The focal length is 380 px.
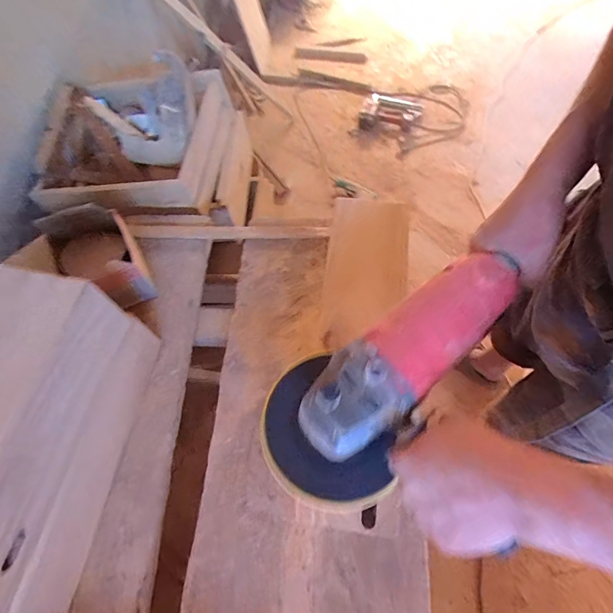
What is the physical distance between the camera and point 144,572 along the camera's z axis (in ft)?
1.61

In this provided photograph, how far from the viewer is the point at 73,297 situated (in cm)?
39.4

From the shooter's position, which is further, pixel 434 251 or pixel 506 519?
pixel 434 251

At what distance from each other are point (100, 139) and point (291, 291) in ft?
1.93

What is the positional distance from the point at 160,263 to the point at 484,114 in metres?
1.77

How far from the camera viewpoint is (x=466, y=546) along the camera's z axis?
11.22 inches

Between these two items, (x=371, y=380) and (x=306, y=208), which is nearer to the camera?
(x=371, y=380)

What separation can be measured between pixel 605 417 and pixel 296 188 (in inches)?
53.74

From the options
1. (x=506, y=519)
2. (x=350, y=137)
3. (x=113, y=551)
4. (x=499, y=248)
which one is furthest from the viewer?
(x=350, y=137)

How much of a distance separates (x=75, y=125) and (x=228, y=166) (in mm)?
316

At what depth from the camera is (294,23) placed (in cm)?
198.9

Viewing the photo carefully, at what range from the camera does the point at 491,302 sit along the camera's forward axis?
366 millimetres

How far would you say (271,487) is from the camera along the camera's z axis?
20.68 inches

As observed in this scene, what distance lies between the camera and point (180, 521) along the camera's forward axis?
114.3 cm

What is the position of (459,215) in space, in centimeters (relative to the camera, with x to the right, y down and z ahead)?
(65.3, -38.9, 161.0)

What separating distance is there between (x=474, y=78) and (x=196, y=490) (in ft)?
7.26

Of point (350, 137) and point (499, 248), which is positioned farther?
point (350, 137)

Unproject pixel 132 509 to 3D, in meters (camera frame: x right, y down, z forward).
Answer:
(-0.243, 0.282, 0.523)

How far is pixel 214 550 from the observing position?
1.624 ft

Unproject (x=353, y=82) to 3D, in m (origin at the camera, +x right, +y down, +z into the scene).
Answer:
(0.225, -1.080, 1.813)

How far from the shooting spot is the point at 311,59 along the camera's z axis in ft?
6.22

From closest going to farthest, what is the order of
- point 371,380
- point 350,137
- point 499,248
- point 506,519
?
point 506,519, point 371,380, point 499,248, point 350,137

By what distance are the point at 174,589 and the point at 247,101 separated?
6.220 ft
